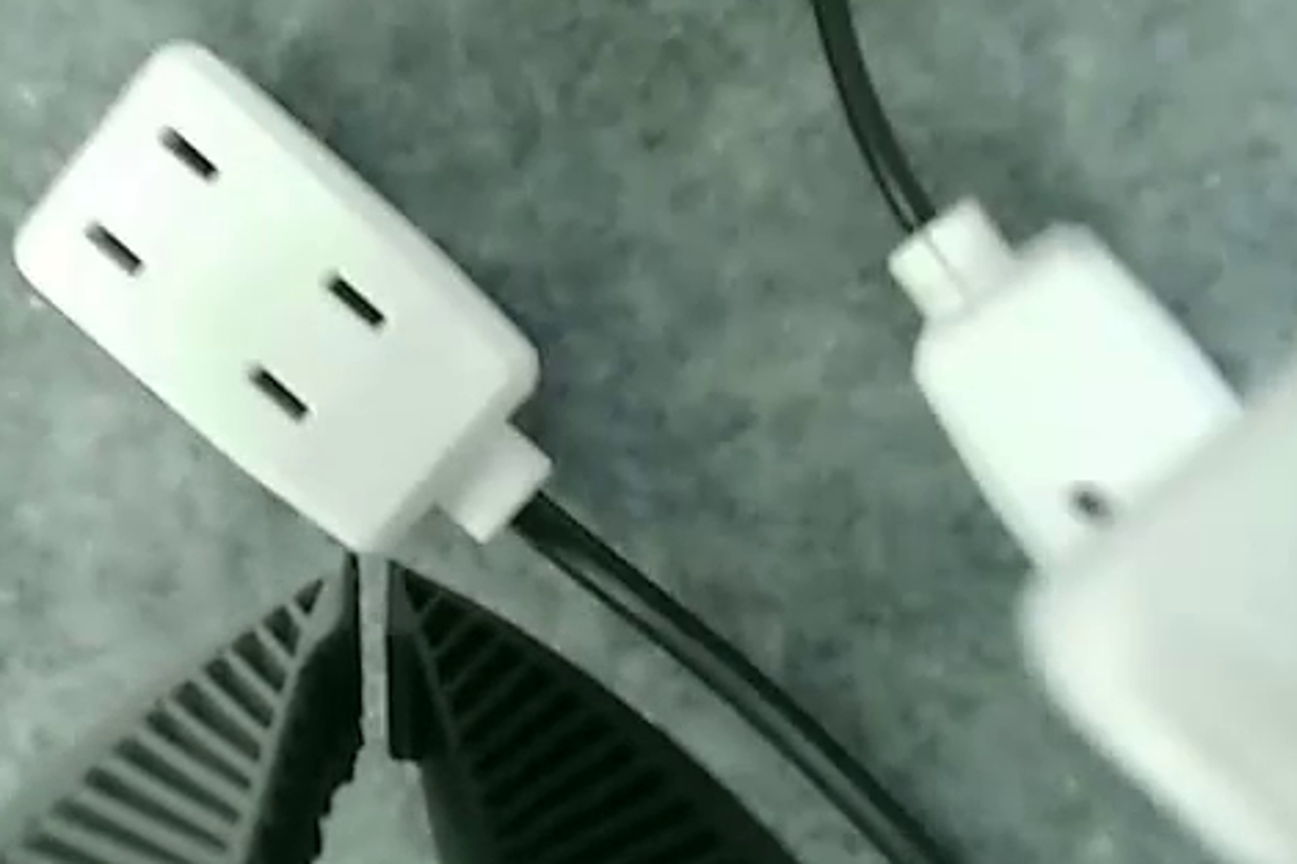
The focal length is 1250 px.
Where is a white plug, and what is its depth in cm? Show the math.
Position in the image: (202, 241)
Opposite edges: (92, 141), (515, 509)
Size in pixels = sqrt((515 - 92)^2 + (509 - 141)^2) = 561 px
Physical size: about 5.1 cm
Depth = focal length * physical size / size in pixels = 1250 * 5.1 / 561 = 11.4 cm
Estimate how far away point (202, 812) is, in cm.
9.4
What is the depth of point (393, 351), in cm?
11.3
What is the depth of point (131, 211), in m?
0.113
